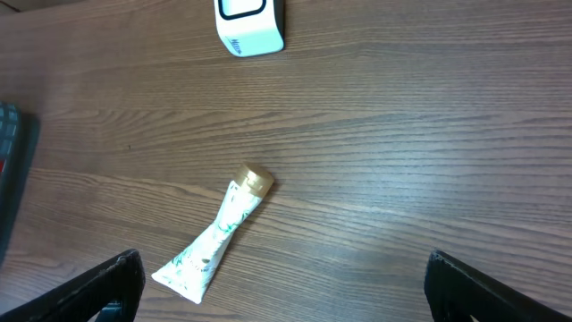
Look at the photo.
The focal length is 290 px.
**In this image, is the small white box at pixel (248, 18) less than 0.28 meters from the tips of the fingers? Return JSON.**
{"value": false}

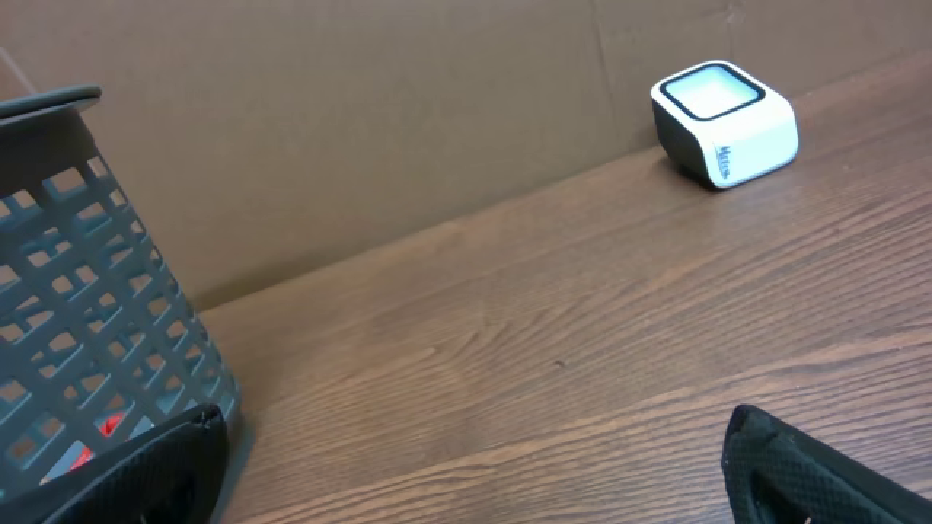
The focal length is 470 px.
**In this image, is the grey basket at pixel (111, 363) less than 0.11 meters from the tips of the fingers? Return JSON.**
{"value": false}

